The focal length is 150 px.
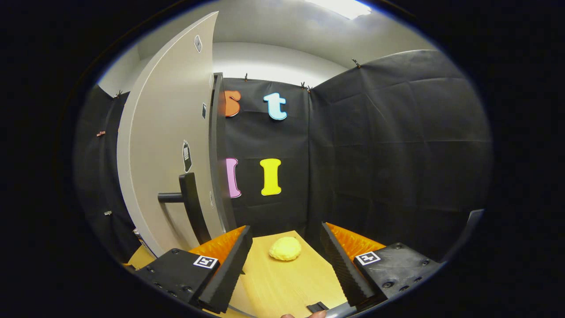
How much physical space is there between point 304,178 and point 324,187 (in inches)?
7.32

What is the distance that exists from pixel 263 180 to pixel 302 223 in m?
0.527

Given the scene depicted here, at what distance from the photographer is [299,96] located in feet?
3.396

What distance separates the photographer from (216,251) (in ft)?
0.266

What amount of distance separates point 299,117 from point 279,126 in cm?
19.2

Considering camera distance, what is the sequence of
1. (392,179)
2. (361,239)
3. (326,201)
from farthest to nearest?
(326,201) > (392,179) > (361,239)

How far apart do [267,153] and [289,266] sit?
76.4cm

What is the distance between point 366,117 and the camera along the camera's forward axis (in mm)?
623

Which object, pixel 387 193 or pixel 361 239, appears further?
pixel 387 193

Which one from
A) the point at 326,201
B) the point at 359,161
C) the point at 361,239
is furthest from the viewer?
the point at 326,201

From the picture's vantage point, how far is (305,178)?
1.063 metres

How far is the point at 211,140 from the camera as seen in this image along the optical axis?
355 millimetres

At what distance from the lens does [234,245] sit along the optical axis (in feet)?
0.313

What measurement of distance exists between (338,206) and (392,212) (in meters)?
0.367

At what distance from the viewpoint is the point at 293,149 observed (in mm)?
1019

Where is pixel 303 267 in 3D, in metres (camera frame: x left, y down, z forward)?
(-0.079, 0.524, 0.460)

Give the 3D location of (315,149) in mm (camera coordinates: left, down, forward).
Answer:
(-218, -102, 1000)

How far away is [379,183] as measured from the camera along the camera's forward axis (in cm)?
57.4

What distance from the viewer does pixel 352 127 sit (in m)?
0.709

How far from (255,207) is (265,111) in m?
0.749

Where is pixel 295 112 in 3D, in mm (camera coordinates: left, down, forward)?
(-76, -426, 1019)

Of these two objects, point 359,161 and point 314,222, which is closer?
point 359,161

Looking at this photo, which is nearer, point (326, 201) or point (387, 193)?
point (387, 193)
